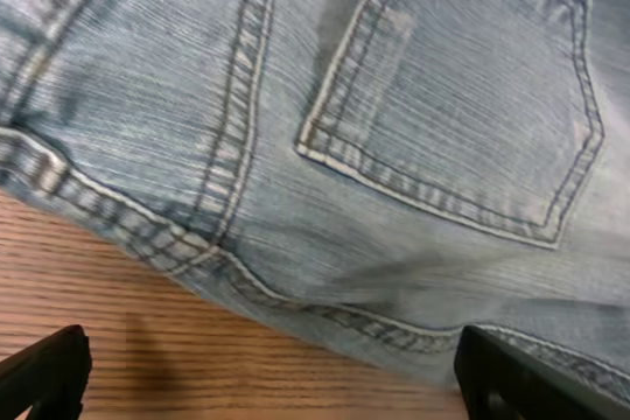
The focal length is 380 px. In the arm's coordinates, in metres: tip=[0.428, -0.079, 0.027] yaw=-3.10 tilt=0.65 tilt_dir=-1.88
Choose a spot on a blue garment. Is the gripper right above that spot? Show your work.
Blue garment: at (362, 159)
Where the gripper would land: (245, 323)
Gap right in the picture ≈ 0.048 m
Gap up in the picture ≈ 0.063 m
Picture right, in the arm's axes = (cos(yaw), sin(yaw)) = (cos(-3.10), sin(-3.10)) = (-0.999, -0.042)
Picture up, in the arm's axes = (-sin(yaw), cos(yaw)) = (0.042, -0.999)
Move = gap right × picture right + gap up × picture up = 0.048 × (-0.999, -0.042) + 0.063 × (0.042, -0.999) = (-0.045, -0.065) m
Goal = tip + move = (0.428, -0.079) + (-0.045, -0.065) = (0.383, -0.144) m
Length of the move = √((-0.045)² + (-0.065)²) = 0.079 m
Lined up (within 0.02 m)? 0.079 ≥ 0.02, so no
